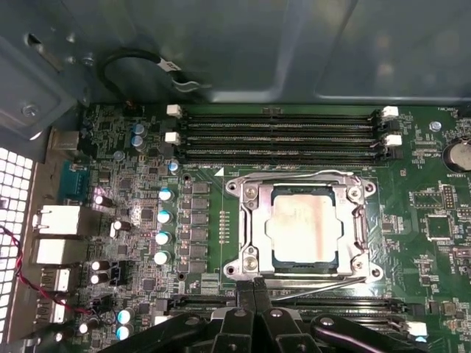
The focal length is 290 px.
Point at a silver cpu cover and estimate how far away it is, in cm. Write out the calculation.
Location: (303, 226)
Edges: (239, 231), (366, 226)
Apparent span = √((366 - 239)² + (231 - 226)²) = 127 px
Actual span ≈ 8.3 cm
Depth = focal length × actual span / apparent span = 290 × 8.3 / 127 = 19.0 cm
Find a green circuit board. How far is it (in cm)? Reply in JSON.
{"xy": [419, 213], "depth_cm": 19.6}
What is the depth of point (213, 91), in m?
0.210
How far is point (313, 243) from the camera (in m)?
0.185
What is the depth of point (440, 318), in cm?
18.2
